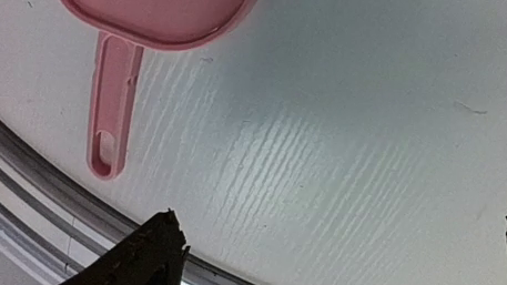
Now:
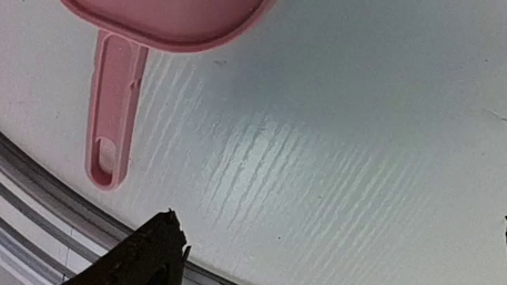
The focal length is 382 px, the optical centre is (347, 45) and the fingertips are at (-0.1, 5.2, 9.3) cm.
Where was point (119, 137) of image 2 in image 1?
[117, 130]
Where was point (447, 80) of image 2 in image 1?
[418, 74]
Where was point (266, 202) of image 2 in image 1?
[252, 191]
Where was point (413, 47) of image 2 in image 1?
[384, 43]
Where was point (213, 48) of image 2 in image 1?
[200, 46]
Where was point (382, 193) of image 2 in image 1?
[361, 182]
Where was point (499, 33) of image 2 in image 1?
[467, 29]
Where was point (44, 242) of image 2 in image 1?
[49, 232]
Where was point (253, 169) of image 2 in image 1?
[239, 159]
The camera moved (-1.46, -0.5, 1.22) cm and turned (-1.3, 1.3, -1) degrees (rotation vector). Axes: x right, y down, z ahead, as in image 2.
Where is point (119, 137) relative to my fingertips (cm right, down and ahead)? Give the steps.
In image 1: (117, 130)
Lens distortion: large, but it mostly cancels out here
With the camera's turn undone = (117, 130) rotated by (1.3, -1.3, 1) degrees = (105, 118)
Parallax in y = 118 - 137 = -19 px
Pixels from centre = 118 - 45 = 73 px
Depth = (focal length * move down - pixels from centre * move ahead) / parallax = (382 * (-0.5) - 73 * 1.22) / (-19) = (-191 - 89.06) / (-19) = -280.06 / (-19) = 14.7 cm
Right of the camera: about -10.2 cm
Down from the camera: about 4.1 cm
From the fingertips = (right, down, depth) - fingertips = (-10.2, 4.1, 14.7) - (-0.1, 5.2, 9.3) = (-10.1, -1.1, 5.4) cm
Between the fingers? no
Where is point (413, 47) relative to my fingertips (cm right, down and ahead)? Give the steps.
In image 1: (384, 43)
Lens distortion: small
With the camera's turn undone = (384, 43) rotated by (1.3, -1.3, 1) degrees = (375, 35)
Parallax in x = 375 - 413 = -38 px
Pixels from centre = 375 - 347 = 28 px
Depth = (focal length * move right - pixels from centre * move ahead) / parallax = (382 * (-1.46) - 28 * 1.22) / (-38) = (-557.72 - 34.16) / (-38) = -591.88 / (-38) = 15.6 cm
Right of the camera = (x - centre x) * depth / focal length = (413 - 347) * 15.6 / 382 = 2.7 cm
Down from the camera = (y - centre y) * depth / focal length = (47 - 45) * 15.6 / 382 = 0.1 cm
From the fingertips = (right, down, depth) - fingertips = (2.7, 0.1, 15.6) - (-0.1, 5.2, 9.3) = (2.8, -5.1, 6.3) cm
Between the fingers? no
